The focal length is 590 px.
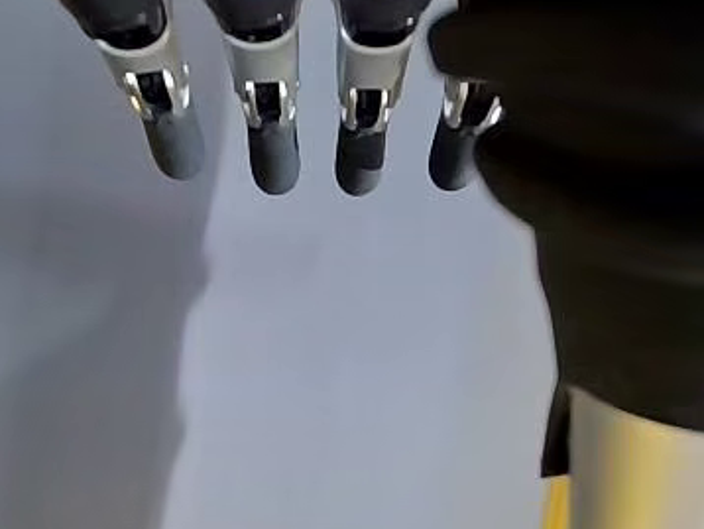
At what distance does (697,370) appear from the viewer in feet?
0.21

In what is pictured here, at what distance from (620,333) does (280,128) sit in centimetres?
13.3

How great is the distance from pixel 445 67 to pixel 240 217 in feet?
2.17

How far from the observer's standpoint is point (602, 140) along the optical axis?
0.06 meters

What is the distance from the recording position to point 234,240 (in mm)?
718

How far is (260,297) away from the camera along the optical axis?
734 millimetres

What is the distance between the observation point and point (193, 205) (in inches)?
27.28

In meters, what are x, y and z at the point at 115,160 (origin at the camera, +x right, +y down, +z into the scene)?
(-0.256, -0.111, 0.651)

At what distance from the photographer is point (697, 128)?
5.6 centimetres

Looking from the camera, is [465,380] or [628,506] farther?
[465,380]

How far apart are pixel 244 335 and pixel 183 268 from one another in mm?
110

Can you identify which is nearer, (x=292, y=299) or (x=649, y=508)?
(x=649, y=508)

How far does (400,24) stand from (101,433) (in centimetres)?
64.2

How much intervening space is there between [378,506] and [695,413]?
0.82 m

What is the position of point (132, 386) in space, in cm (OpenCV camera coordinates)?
(-25.1, 13.9, 65.9)

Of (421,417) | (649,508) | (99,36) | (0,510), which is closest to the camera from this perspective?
(649,508)

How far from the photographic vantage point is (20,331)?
60.5 cm

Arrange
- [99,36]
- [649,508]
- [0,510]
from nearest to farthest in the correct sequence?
[649,508] < [99,36] < [0,510]

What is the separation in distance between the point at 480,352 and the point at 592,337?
2.826 ft

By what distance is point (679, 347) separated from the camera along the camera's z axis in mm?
61

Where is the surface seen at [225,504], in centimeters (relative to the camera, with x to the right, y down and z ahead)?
(-16.0, 30.1, 71.1)

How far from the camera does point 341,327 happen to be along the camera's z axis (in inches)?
31.05

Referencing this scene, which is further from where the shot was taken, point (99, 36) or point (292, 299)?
point (292, 299)
